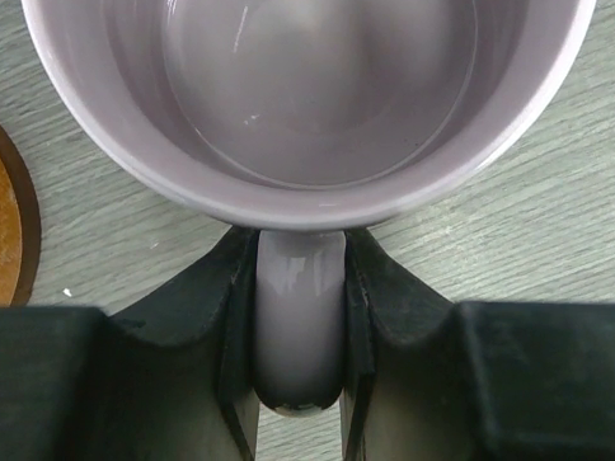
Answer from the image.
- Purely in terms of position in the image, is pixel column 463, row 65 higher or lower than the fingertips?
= higher
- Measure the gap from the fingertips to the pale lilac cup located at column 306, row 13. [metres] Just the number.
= 0.065
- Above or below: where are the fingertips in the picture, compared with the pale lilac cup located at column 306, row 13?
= below
